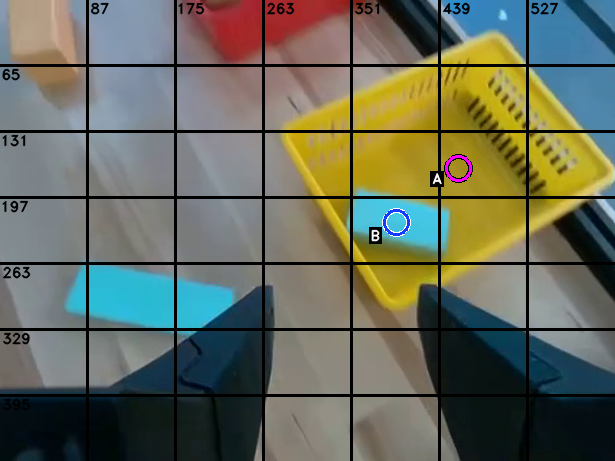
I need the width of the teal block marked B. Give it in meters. 0.028 m
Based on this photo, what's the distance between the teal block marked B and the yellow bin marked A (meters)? 0.071 m
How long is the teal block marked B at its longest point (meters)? 0.061 m
